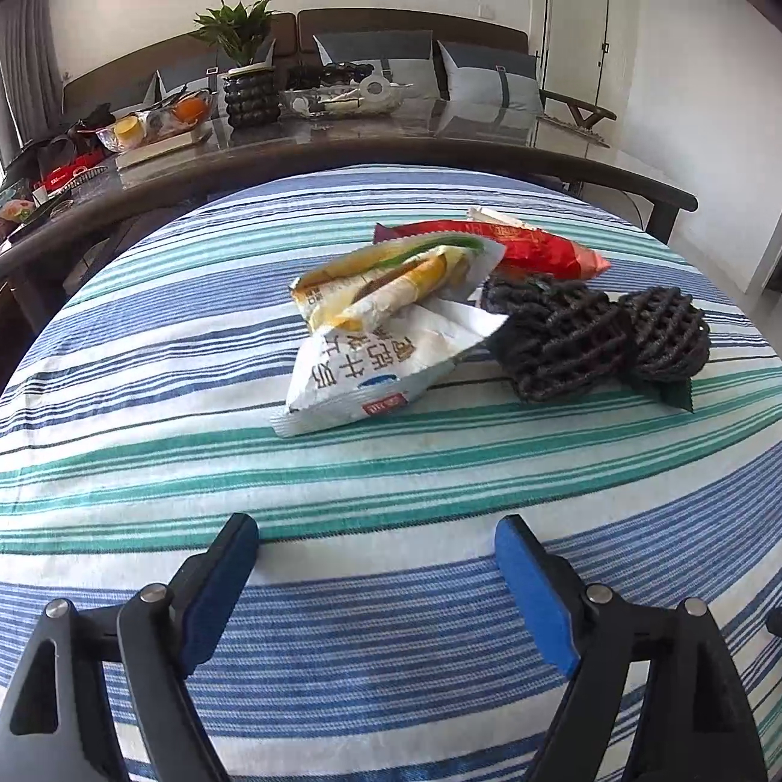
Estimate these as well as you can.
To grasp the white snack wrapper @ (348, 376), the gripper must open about 2.9cm.
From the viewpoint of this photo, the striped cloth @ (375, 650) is 9.6cm away.
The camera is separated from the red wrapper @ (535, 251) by 16.1cm.
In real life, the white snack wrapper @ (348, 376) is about 7.7cm long.
